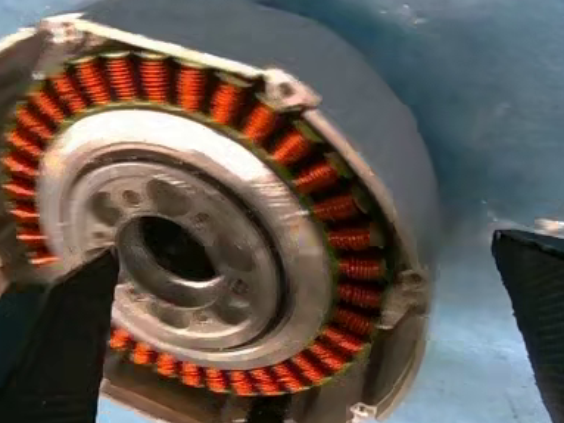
point x=16, y=220 camera depth - 116mm
closer one (point x=81, y=257, point x=158, y=145) - point x=158, y=145
viewer distance to point x=258, y=243 - 97mm
